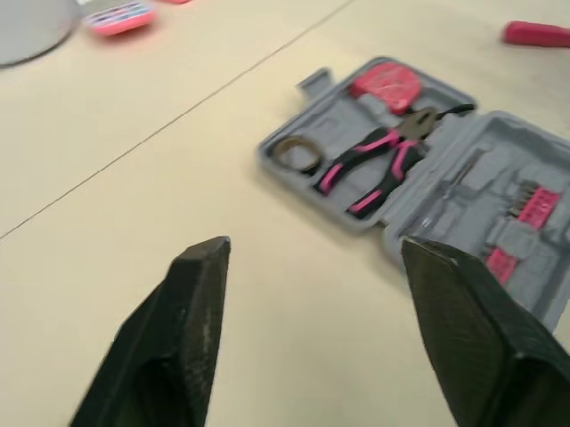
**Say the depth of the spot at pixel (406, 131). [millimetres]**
Estimated at 312 millimetres.

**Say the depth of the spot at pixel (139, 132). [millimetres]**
Estimated at 343 millimetres.

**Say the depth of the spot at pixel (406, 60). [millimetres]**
Estimated at 405 millimetres.

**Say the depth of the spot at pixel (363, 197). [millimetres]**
Estimated at 270 millimetres.

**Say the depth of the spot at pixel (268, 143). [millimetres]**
Estimated at 301 millimetres.

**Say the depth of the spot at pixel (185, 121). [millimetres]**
Estimated at 349 millimetres.

